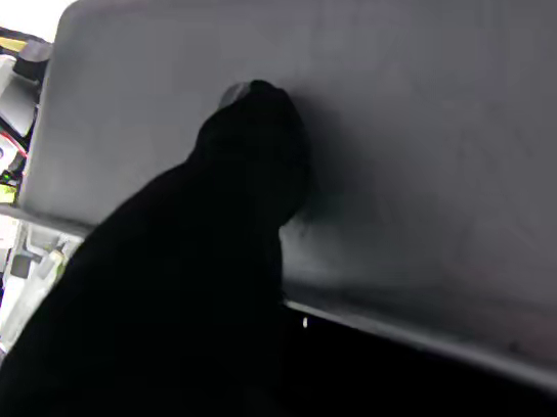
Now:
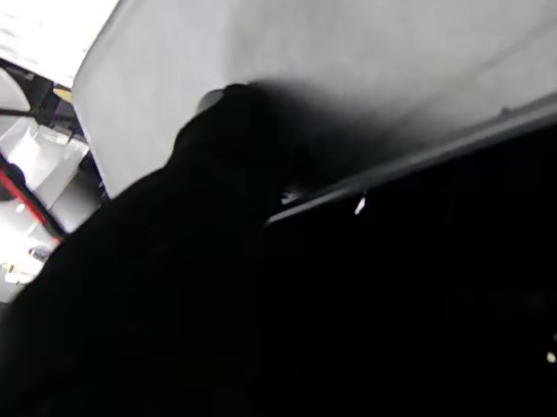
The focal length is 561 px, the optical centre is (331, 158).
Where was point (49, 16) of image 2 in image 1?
out of view
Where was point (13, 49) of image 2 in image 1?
out of view
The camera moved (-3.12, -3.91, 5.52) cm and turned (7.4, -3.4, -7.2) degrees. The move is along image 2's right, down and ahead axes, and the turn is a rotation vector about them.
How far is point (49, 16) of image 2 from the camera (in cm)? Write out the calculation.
Same point in image 1: out of view, so can't triangulate
Estimated depth ≈ 61.3 cm
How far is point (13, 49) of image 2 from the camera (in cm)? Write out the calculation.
Same point in image 1: out of view, so can't triangulate
Estimated depth ≈ 78.5 cm
